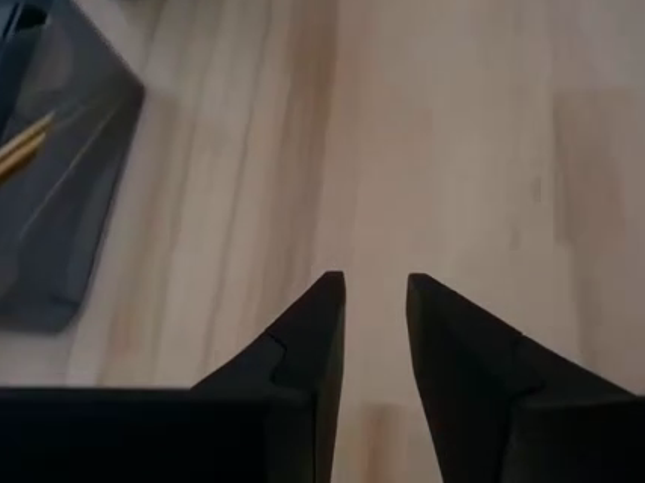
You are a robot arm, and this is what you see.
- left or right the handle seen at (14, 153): left
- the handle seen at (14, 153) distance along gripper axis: 20 cm
